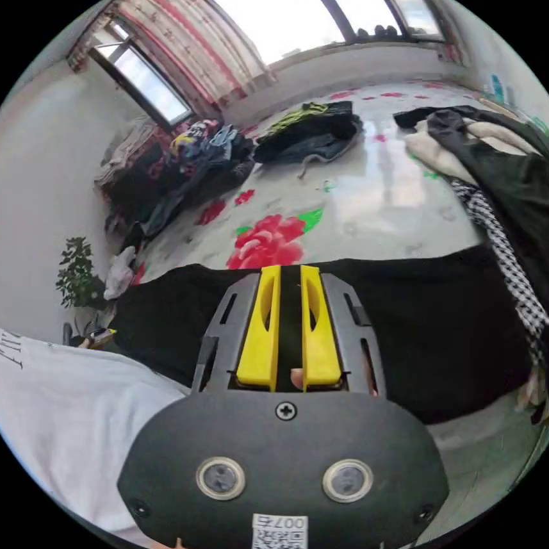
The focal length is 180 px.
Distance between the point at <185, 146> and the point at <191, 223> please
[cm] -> That's roughly 30.5cm.
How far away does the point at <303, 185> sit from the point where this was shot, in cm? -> The point at <303, 185> sits about 42.9cm away.
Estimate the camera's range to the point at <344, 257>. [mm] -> Maybe 282mm.
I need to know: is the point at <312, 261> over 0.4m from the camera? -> No.
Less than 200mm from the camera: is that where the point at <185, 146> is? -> No.
